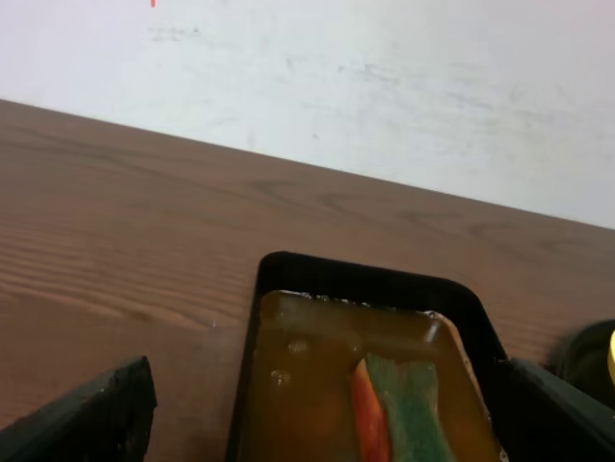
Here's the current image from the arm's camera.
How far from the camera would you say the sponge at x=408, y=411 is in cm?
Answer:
24.5
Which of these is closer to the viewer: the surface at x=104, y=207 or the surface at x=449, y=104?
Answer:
surface at x=104, y=207
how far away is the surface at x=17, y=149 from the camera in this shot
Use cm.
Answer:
46.6
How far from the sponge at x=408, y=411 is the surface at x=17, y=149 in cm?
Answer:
47.9
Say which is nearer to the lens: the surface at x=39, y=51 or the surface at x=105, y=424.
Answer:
surface at x=105, y=424
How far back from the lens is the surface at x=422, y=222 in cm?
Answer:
52.4
